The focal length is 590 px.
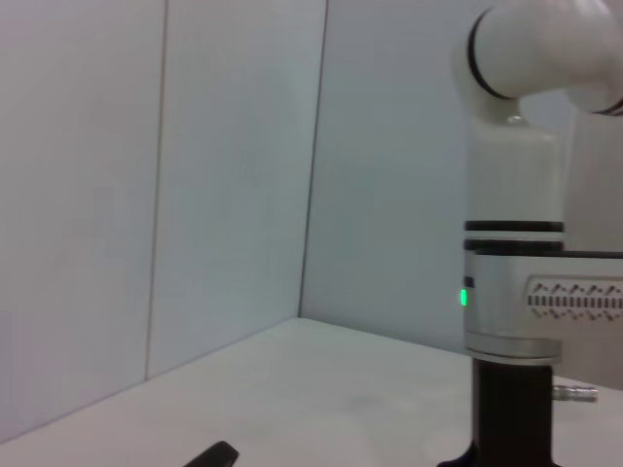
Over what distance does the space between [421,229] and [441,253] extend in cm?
4.8

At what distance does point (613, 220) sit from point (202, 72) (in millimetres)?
876

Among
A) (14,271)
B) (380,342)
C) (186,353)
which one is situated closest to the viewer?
(14,271)

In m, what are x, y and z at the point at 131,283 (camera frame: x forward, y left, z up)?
(0.624, 0.181, -0.050)

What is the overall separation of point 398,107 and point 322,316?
0.361 metres

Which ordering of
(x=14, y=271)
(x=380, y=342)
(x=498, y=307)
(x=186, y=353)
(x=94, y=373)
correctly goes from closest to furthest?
(x=498, y=307), (x=14, y=271), (x=94, y=373), (x=186, y=353), (x=380, y=342)

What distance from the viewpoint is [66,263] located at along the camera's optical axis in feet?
1.778

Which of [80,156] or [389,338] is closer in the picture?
[80,156]

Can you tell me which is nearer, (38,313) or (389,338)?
(38,313)

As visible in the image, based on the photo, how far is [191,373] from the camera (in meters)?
0.716

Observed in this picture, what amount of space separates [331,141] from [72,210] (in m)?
0.512

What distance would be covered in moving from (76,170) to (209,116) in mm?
211

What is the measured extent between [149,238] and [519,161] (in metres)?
0.400

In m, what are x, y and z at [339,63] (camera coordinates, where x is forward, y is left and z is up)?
(0.951, -0.055, 0.276)

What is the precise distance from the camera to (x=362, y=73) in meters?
0.938

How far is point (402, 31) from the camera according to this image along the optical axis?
911 mm

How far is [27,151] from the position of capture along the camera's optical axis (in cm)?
49.0

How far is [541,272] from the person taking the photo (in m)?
0.364

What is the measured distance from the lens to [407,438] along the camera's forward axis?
23.87 inches

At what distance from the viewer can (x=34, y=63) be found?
1.589ft

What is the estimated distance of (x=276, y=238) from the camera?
0.897 metres

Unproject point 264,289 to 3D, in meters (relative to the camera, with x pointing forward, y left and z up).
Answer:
(0.886, 0.061, -0.080)

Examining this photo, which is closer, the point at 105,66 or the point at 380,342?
the point at 105,66
